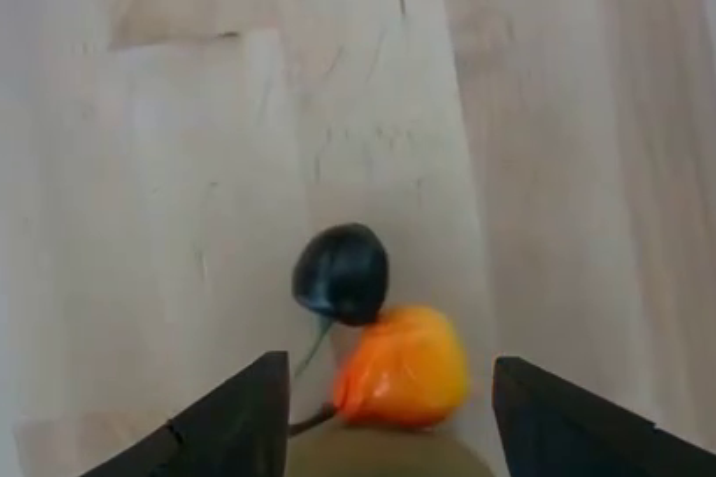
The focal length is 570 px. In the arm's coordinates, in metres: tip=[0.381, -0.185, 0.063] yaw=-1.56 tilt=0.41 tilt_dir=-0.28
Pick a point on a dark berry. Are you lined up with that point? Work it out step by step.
Dark berry: at (341, 272)
Where the gripper would land: (374, 365)
Error right in the picture ~ -0.007 m
Error up in the picture ~ 0.021 m
Picture right, in the arm's axes = (cos(yaw), sin(yaw)) = (cos(-1.56), sin(-1.56)) = (0.011, -1.000)
Picture up, in the arm's axes = (-sin(yaw), cos(yaw)) = (1.000, 0.011)
Move = error right * picture right + error up * picture up = -0.007 * (0.011, -1.000) + 0.021 * (1.000, 0.011) = (0.021, 0.007) m
New position = tip + move = (0.381, -0.185) + (0.021, 0.007) = (0.402, -0.178) m
Length of the move = sqrt(0.021**2 + 0.007**2) = 0.022 m
Lined up (within 0.02 m)? 0.022 >= 0.02, so no
